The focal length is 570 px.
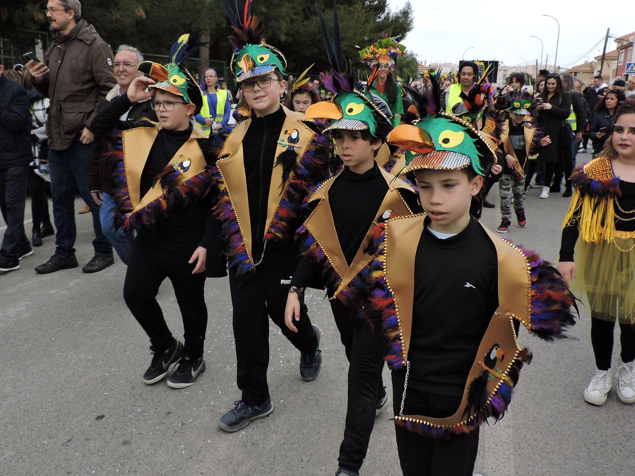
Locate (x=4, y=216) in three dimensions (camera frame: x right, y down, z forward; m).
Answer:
(-3.23, -0.23, 5.73)

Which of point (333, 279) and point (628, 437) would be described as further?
point (628, 437)

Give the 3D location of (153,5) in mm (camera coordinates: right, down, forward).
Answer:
(-4743, -6718, 16073)

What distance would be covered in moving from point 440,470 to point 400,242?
816mm

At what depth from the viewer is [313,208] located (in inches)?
110

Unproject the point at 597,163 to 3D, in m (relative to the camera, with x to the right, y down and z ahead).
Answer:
(1.66, -0.44, 3.45)

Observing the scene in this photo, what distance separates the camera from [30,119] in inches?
218

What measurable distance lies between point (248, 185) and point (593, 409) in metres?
2.42

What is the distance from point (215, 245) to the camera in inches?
123

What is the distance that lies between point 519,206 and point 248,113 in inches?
205

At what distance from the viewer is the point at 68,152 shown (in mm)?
5373

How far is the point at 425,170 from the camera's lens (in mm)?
1998

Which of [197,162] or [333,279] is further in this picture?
[197,162]

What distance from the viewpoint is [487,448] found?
3.07m

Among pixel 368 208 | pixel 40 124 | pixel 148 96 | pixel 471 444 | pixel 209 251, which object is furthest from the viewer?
pixel 40 124

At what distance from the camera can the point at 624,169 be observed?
3.37m

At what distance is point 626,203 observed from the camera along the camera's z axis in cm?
335

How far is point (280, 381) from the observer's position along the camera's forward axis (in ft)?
12.0

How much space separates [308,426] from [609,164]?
2.31 m

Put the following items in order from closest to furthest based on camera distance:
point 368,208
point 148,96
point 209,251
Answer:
1. point 368,208
2. point 209,251
3. point 148,96

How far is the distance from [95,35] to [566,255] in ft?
15.3

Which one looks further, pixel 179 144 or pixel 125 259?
pixel 125 259

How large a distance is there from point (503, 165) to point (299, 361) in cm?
302
